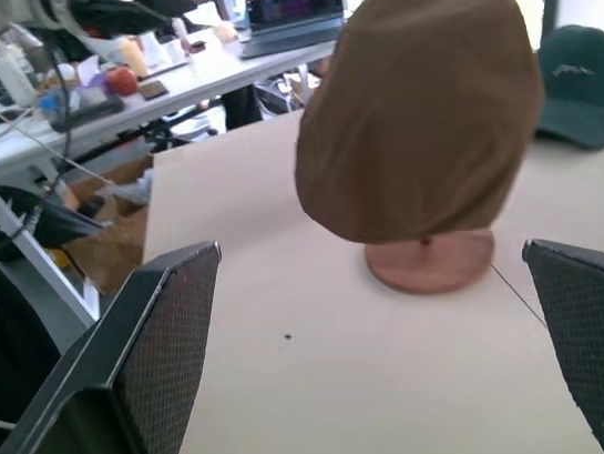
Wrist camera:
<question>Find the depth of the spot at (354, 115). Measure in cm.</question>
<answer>32.3 centimetres</answer>
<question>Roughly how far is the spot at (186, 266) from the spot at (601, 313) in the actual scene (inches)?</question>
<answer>2.9 inches</answer>
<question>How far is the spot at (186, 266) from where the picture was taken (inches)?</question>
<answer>3.2 inches</answer>
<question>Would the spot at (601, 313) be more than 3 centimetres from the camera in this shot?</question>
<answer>Yes</answer>
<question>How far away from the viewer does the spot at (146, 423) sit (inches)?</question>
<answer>2.5 inches</answer>
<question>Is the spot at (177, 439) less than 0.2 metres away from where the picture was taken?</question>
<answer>Yes</answer>
